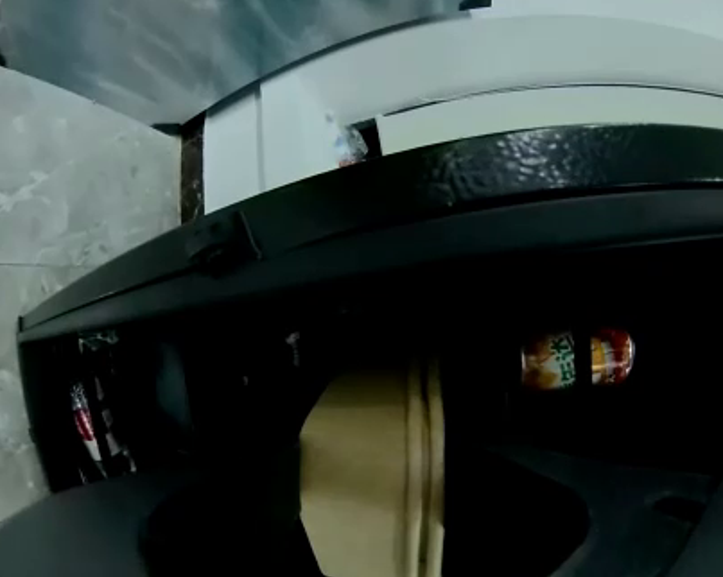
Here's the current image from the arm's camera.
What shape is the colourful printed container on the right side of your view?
Roughly cylindrical
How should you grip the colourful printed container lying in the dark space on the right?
Gently, around its sides
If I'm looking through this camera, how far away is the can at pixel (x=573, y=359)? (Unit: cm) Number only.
21.7
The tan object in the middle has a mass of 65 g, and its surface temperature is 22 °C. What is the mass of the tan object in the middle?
65 g
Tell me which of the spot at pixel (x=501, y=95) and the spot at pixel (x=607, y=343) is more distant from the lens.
spot at pixel (x=501, y=95)
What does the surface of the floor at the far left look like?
It is pale grey with a marbled, veined look.
